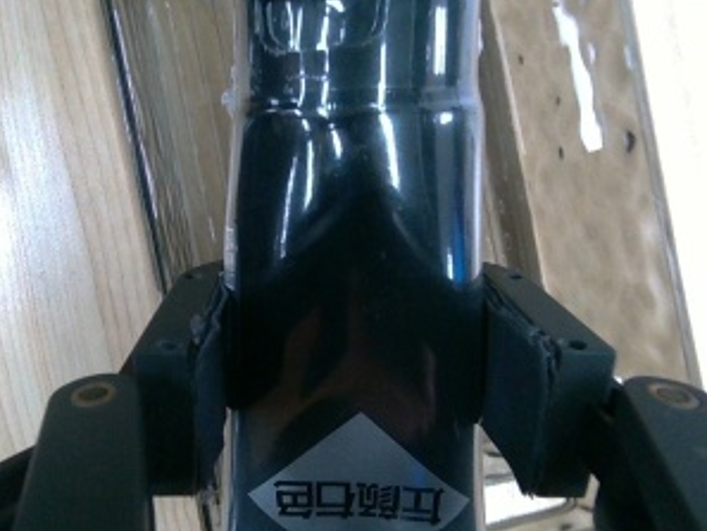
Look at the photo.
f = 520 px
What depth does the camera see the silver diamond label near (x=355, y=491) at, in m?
Somewhere near 0.085 m.

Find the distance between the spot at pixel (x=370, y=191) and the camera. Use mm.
About 81 mm.

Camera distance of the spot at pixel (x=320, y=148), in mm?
Its depth is about 81 mm.

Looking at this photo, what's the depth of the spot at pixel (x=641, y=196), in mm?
The camera is 172 mm from the spot at pixel (x=641, y=196).

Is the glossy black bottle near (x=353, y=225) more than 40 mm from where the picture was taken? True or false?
True

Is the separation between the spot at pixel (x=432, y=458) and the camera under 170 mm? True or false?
True

